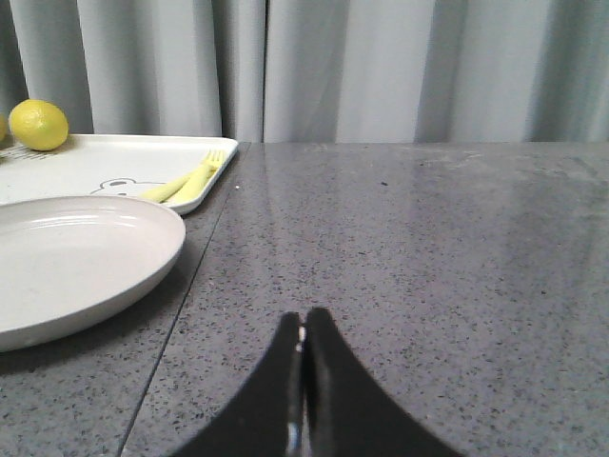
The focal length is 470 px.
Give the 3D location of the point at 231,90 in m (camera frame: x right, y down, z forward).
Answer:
(-0.104, -0.187, 0.695)

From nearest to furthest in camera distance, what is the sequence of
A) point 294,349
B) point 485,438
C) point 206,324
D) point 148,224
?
point 294,349 < point 485,438 < point 206,324 < point 148,224

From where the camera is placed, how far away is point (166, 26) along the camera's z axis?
651mm

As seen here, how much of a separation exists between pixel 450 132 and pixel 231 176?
37.7 centimetres

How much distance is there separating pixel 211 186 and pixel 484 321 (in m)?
0.324

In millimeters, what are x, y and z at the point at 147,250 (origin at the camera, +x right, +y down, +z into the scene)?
(-117, 25, 355)

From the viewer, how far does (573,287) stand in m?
0.326

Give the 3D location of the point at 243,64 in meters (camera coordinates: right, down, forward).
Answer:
(-0.083, -0.216, 0.664)

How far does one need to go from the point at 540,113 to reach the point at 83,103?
0.695 metres

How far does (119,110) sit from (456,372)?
61.6 cm

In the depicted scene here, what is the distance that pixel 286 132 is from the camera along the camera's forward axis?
0.706 metres

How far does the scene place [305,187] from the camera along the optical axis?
0.514 metres

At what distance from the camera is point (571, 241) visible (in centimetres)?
39.4

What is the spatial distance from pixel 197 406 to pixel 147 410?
0.023 m

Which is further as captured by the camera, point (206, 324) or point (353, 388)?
point (206, 324)

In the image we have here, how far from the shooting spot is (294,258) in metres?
0.361

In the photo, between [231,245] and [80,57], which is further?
[80,57]

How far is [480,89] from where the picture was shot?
0.704 m

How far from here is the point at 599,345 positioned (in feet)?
0.881

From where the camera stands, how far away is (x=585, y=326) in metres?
0.285

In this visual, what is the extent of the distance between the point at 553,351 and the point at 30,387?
275 mm

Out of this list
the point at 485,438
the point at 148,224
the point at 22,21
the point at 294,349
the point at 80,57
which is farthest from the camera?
the point at 80,57

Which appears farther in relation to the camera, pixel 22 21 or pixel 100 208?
pixel 22 21
